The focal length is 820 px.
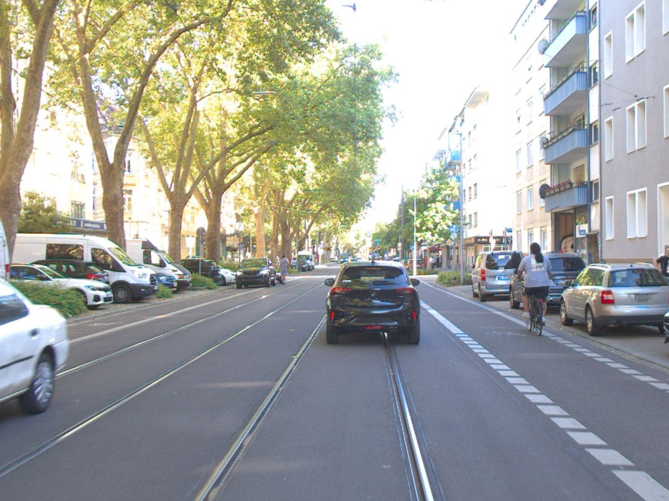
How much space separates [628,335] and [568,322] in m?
3.02

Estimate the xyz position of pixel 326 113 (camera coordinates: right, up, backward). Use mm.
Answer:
(-468, 7301, -46098)

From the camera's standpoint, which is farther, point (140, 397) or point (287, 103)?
point (287, 103)

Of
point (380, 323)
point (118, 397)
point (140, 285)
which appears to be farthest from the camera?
point (140, 285)

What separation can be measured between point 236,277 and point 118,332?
3361cm

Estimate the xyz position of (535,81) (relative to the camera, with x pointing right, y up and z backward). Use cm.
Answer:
(1296, 1043, -5260)

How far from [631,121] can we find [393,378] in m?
26.3

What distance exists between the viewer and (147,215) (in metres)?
80.3

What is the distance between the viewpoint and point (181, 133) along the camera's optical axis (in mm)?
49554

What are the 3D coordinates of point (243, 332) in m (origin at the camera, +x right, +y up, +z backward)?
(-1.90, -1.64, -17.44)

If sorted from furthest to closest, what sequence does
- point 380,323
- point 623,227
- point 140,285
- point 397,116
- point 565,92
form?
point 397,116, point 565,92, point 623,227, point 140,285, point 380,323

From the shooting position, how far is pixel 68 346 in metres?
9.11

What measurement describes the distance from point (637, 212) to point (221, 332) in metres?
21.1

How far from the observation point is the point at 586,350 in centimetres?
1456

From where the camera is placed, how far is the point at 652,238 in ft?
100

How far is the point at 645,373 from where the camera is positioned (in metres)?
11.6

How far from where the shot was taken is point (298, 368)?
11657mm

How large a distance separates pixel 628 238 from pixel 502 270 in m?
6.13

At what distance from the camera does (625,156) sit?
1330 inches

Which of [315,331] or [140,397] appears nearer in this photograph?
[140,397]

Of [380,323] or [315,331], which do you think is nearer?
[380,323]

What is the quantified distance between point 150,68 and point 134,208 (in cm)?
4621

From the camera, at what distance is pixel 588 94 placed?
131 feet
